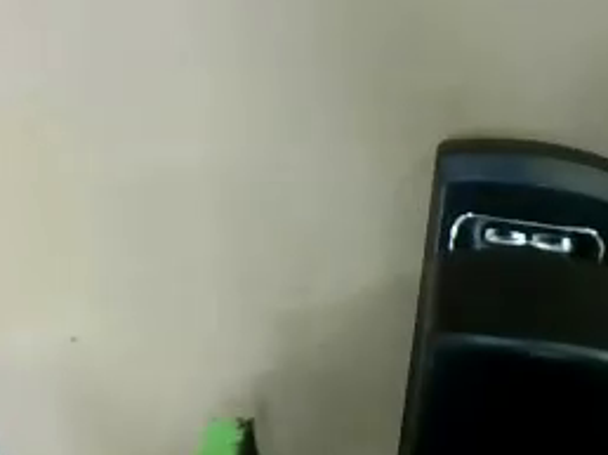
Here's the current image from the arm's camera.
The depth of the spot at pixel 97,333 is one hundred sixty-one millimetres.
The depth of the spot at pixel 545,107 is one hundred thirty millimetres.
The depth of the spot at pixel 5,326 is one hundred sixty-five millimetres.
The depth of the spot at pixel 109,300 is one hundred fifty-eight millimetres.
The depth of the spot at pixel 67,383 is one hundred sixty-six millimetres.
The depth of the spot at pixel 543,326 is ninety-seven millimetres.
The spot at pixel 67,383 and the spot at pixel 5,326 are seventeen millimetres apart.
